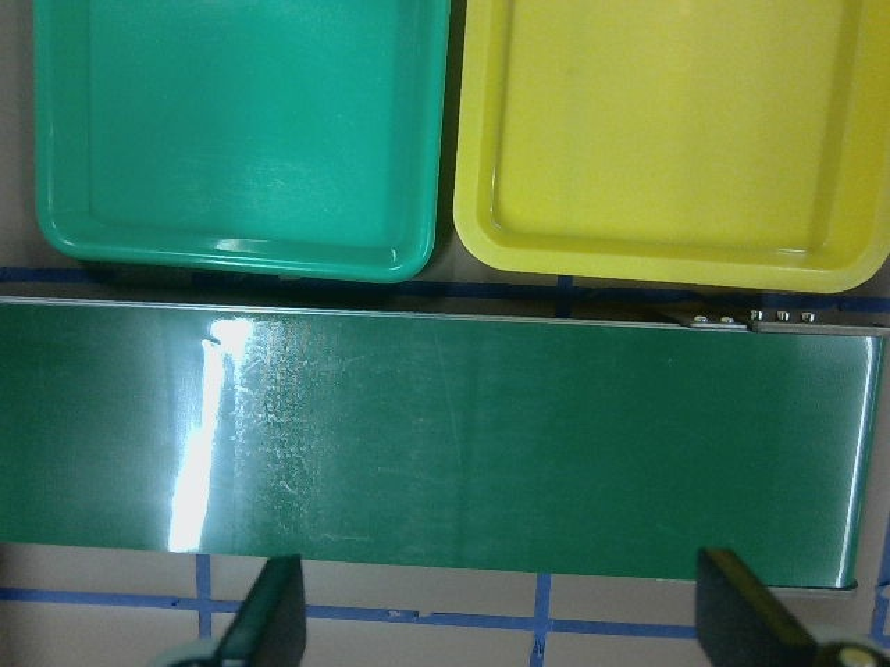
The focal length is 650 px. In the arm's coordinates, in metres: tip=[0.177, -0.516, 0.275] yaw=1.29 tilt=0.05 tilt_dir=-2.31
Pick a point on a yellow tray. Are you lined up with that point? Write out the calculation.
Yellow tray: at (657, 139)
Going straight down, the gripper lands at: (485, 400)
Error right in the picture ≈ 0.111 m
Error up in the picture ≈ 0.154 m
Picture right, in the arm's axes = (cos(yaw), sin(yaw)) = (cos(1.29), sin(1.29)) = (0.277, 0.961)
Picture up, in the arm's axes = (-sin(yaw), cos(yaw)) = (-0.961, 0.277)
Move = error right * picture right + error up * picture up = 0.111 * (0.277, 0.961) + 0.154 * (-0.961, 0.277) = (-0.117, 0.149) m
Target = tip + move = (0.177, -0.516) + (-0.117, 0.149) = (0.060, -0.367) m
Distance to move = sqrt((-0.117)^2 + 0.149^2) = 0.189 m
Lined up (within 0.02 m)? 0.189 >= 0.02, so no
